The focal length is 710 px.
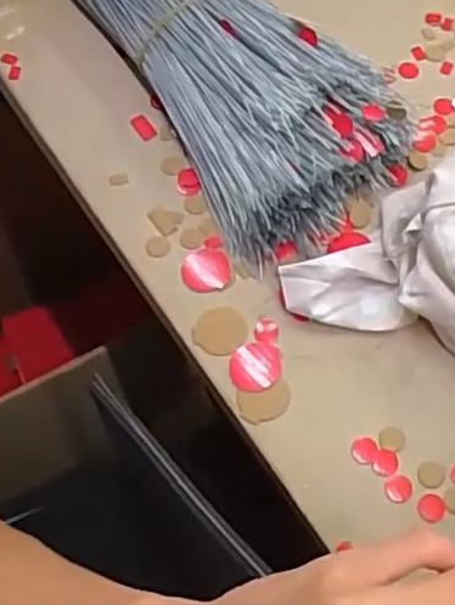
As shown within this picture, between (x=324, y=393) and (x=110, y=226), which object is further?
(x=110, y=226)

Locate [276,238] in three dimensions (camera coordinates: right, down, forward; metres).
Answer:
(0.030, -0.037, 0.412)

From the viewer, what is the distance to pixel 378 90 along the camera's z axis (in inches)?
16.13

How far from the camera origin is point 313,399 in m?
0.381

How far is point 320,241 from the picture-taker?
41.9cm

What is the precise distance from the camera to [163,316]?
16.35 inches

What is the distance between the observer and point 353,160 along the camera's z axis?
40.8 centimetres

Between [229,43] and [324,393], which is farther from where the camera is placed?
[229,43]

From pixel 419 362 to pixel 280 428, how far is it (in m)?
0.085

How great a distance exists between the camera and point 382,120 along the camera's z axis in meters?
0.408

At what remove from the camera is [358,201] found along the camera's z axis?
0.424m

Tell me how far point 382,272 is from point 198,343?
111 mm

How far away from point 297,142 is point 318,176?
2.4cm

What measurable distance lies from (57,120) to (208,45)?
11.5 cm

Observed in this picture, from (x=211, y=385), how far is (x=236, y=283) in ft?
0.203

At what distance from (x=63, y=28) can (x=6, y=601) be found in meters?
0.390

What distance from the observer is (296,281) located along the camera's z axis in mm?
387

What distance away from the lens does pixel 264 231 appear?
0.405 m

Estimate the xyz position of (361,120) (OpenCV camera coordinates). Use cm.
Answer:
(8.0, -10.7, 41.0)

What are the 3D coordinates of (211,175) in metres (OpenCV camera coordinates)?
(-0.008, -0.076, 0.430)
